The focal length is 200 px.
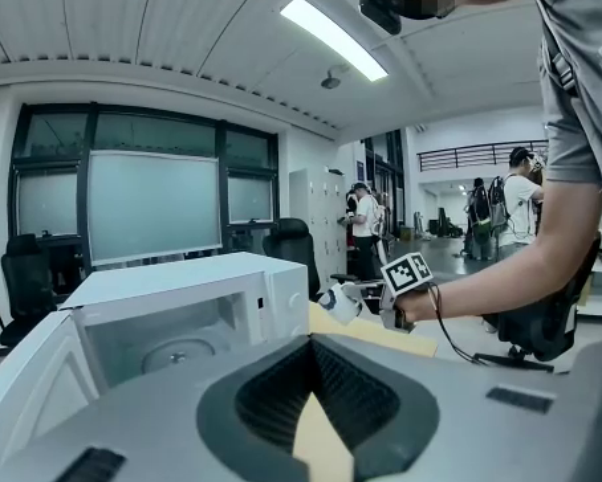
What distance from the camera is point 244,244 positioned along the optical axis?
3.061 metres

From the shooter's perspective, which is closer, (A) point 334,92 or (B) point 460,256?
(A) point 334,92

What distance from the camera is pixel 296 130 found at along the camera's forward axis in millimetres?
3154

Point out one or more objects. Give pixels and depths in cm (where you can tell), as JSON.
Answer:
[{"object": "glass plate", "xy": [171, 358]}, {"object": "cup", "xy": [342, 302], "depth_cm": 48.4}]

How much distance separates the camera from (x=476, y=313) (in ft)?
0.987

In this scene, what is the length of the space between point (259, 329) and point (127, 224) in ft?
8.384

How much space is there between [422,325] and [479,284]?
1.969 m

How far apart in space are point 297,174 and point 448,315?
9.391 ft

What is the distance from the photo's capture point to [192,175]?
2464mm

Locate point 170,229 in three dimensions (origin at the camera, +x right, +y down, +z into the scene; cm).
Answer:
(-169.1, -13.8, 232.8)

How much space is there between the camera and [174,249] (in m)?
2.373

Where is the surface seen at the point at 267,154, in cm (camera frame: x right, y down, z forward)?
(-60.6, -153.3, 331.3)

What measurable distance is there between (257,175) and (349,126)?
6.785 feet

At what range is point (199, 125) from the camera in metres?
2.473

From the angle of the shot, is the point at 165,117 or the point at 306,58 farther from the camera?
the point at 165,117

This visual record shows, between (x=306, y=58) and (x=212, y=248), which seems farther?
(x=212, y=248)

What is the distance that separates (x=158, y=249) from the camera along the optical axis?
2236mm

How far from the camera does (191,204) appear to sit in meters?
2.489
